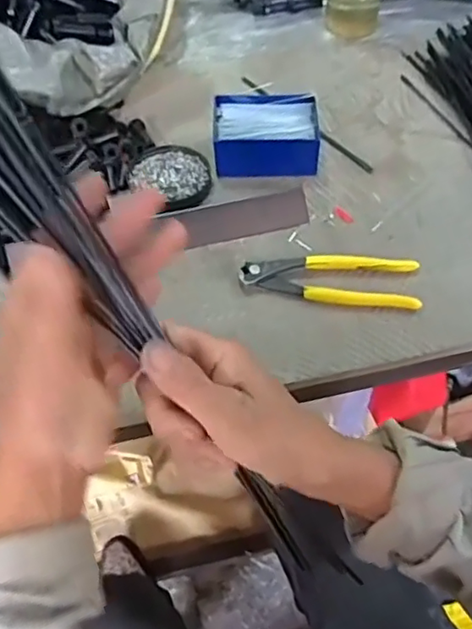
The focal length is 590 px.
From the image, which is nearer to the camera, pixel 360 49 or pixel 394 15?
pixel 360 49

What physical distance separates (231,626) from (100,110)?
93.7 cm

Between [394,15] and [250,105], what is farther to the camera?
[394,15]

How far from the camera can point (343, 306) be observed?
21.22 inches

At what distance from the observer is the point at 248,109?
65.7 cm

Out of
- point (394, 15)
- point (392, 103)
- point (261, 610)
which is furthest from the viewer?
point (261, 610)

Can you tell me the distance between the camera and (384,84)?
2.454 ft

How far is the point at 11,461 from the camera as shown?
264mm

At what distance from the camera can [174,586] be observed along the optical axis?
115.7 centimetres

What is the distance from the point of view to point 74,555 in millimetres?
282

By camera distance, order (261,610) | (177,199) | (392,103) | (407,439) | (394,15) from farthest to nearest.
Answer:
(261,610) > (394,15) > (392,103) > (177,199) > (407,439)

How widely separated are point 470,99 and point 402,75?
0.339 feet

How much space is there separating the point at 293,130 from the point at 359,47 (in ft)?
0.760

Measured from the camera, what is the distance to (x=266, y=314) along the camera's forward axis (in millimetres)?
531

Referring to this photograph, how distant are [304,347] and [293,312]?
0.036m

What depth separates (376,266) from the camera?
55.6 centimetres

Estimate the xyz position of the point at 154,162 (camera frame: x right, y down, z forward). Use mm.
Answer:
(-85, -160, 651)

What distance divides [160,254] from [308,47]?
576 mm

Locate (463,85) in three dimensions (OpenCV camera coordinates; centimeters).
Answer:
(27.5, -27.4, 71.2)

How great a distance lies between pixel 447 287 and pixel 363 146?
214 millimetres

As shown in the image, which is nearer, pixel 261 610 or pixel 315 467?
pixel 315 467

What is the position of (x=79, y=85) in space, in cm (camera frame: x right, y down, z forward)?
(-16.2, -23.7, 65.2)

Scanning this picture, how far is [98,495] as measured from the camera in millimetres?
1142
